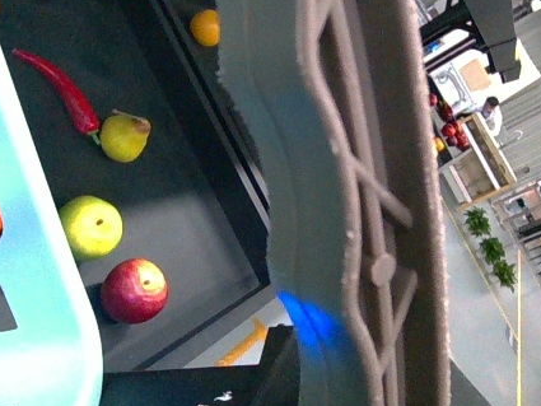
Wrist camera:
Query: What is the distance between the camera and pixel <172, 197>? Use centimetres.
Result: 86.8 cm.
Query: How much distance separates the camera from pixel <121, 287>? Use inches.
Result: 25.2 in.
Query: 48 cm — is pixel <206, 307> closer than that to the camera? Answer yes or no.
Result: No.
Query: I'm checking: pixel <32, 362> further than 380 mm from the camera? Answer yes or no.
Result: No.
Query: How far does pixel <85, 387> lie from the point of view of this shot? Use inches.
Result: 8.8 in.
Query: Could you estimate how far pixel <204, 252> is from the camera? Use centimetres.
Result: 86.7 cm.
